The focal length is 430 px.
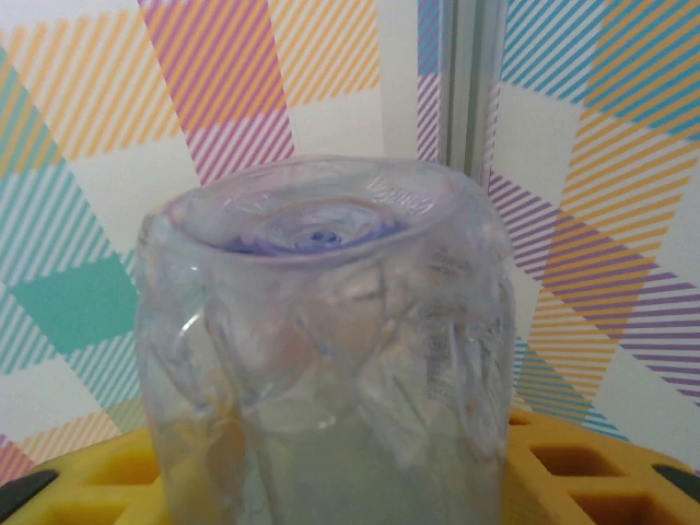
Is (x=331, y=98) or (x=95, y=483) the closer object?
(x=95, y=483)

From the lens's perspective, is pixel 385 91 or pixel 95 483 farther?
pixel 385 91

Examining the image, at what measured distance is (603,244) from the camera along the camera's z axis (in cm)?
34.0

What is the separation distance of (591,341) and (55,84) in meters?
0.473

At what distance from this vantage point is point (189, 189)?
0.366 m

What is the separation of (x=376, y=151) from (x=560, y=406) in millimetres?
333

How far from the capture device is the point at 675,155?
0.878 feet

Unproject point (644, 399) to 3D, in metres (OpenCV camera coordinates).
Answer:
(0.248, 0.112, 0.352)

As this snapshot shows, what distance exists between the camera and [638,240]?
311 mm

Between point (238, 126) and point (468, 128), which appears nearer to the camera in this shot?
point (238, 126)

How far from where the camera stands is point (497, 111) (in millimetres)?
397

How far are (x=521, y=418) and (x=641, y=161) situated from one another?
286mm

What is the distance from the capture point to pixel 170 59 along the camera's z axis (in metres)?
0.311

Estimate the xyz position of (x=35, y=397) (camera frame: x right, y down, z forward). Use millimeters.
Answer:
(-304, 131, 418)

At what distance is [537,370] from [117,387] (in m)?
0.455

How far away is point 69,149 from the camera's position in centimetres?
31.4

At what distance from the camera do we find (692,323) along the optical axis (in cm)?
29.3

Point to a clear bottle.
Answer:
(328, 329)
